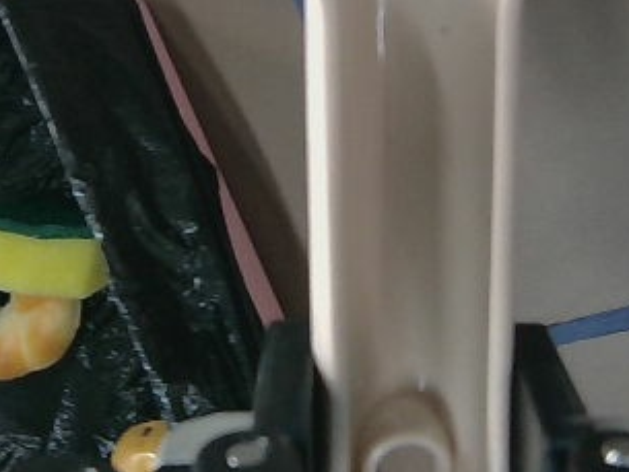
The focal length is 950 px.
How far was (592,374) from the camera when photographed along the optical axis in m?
0.39

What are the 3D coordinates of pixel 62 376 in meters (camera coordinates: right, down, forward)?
(-0.118, 0.065, 0.457)

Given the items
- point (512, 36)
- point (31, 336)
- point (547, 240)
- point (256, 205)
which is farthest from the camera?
point (31, 336)

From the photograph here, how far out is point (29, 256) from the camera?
0.42 meters

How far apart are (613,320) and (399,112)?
0.866 feet

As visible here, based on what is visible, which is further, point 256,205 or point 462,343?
point 256,205

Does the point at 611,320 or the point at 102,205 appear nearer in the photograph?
the point at 102,205

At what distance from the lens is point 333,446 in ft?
0.47

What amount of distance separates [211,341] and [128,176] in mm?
69

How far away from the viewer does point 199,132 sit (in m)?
0.39

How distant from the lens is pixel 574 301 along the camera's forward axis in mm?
378

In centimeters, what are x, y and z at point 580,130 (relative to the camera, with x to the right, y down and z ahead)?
(10.1, -4.0, 35.7)

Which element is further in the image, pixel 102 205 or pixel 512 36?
pixel 102 205

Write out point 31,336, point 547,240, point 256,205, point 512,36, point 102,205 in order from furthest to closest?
point 31,336
point 256,205
point 547,240
point 102,205
point 512,36

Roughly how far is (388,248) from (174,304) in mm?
227

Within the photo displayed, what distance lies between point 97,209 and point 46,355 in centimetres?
12.8

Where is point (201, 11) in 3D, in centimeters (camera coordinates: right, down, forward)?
(-4.8, -9.4, 39.5)

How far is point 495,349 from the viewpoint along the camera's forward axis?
13.9 centimetres

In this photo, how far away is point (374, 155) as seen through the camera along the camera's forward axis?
0.455 ft

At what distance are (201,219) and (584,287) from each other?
0.15 metres

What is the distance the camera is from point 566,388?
0.428 ft

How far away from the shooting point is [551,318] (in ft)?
1.26

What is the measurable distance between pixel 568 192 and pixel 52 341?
239mm
